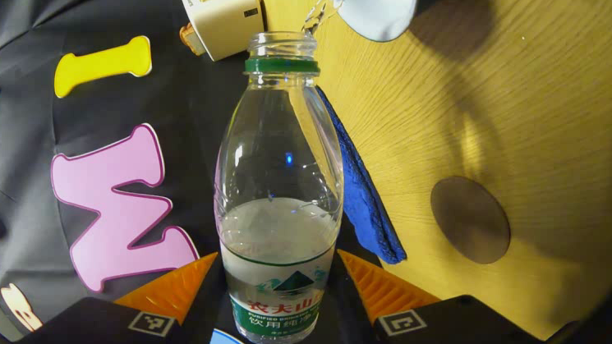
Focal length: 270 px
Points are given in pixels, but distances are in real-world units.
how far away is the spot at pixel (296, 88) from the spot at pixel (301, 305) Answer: 11.6cm.
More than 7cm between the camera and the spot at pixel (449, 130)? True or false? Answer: True.
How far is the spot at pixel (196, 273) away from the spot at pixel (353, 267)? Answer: 7.6cm.
